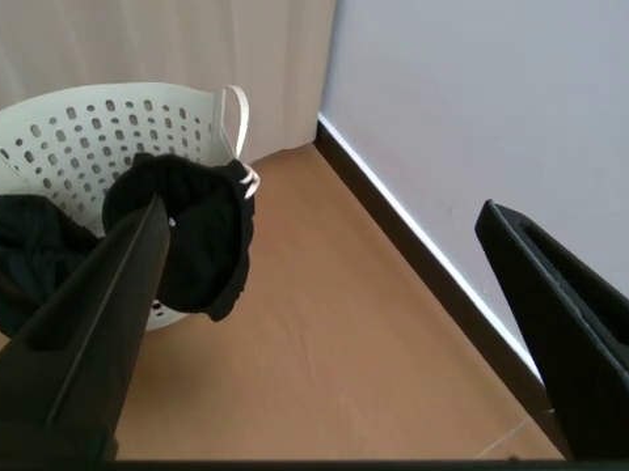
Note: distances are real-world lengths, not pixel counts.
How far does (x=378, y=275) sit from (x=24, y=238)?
0.680 metres

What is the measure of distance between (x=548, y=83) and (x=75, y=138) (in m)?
0.788

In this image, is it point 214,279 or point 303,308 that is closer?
point 214,279

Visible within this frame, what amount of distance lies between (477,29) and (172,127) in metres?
0.554

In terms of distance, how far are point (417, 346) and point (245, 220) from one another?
0.497 metres

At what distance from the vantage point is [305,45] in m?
0.891

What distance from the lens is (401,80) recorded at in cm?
79.3

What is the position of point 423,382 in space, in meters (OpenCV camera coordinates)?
(0.209, 0.283, 0.825)

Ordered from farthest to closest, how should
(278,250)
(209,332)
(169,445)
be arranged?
(278,250) → (209,332) → (169,445)

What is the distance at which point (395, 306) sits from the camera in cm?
91.7

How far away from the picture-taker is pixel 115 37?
692 mm

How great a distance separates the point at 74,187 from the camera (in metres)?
0.836

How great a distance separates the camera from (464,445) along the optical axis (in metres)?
0.766

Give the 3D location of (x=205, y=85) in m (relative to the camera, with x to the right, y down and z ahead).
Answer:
(-0.220, -0.302, 0.842)

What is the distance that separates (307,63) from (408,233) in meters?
0.435

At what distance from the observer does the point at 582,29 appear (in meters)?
0.500

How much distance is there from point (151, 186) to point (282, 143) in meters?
0.552

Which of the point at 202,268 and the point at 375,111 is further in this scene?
the point at 375,111

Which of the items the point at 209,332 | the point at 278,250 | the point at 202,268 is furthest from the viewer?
the point at 278,250

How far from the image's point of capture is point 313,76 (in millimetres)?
965

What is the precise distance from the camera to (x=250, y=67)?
0.857 m

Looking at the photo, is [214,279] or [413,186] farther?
[413,186]

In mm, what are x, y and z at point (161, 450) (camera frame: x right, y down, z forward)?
(-258, 364, 700)
